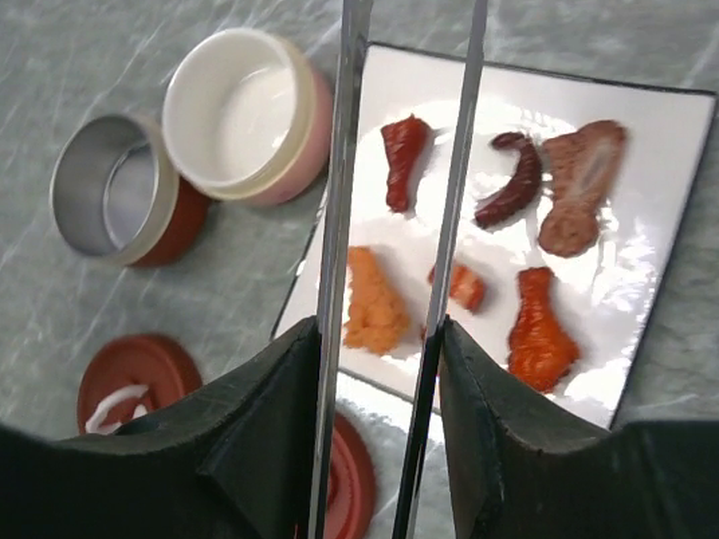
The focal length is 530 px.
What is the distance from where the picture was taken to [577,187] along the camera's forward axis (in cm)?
28.9

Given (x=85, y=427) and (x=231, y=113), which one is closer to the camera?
(x=231, y=113)

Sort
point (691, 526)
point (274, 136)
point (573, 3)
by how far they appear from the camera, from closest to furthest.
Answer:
point (691, 526), point (573, 3), point (274, 136)

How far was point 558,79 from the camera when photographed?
0.302 meters

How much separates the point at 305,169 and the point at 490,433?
1.002ft

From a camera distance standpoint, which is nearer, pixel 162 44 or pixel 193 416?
pixel 193 416

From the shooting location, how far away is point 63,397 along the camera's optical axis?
0.476 meters

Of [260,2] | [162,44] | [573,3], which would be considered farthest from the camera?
[162,44]

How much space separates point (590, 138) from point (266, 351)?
0.244 meters

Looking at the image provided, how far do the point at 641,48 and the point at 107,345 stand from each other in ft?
1.429

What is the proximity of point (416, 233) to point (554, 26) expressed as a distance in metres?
0.157

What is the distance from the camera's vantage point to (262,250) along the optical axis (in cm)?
40.0

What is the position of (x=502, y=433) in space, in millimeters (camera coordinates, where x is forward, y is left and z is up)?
(69, -19, -22)

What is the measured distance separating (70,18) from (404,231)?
1.366ft

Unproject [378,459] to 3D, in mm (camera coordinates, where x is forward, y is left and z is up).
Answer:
(347, -13, -124)

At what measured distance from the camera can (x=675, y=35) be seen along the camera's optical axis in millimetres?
291

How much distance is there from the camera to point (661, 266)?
0.270m

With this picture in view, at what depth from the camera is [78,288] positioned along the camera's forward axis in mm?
480

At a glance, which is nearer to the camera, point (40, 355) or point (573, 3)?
point (573, 3)

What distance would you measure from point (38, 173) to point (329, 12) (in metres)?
0.324

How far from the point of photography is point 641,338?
0.891 feet

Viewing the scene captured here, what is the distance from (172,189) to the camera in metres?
0.384

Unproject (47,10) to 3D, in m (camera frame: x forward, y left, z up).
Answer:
(0.536, 0.307, 0.257)
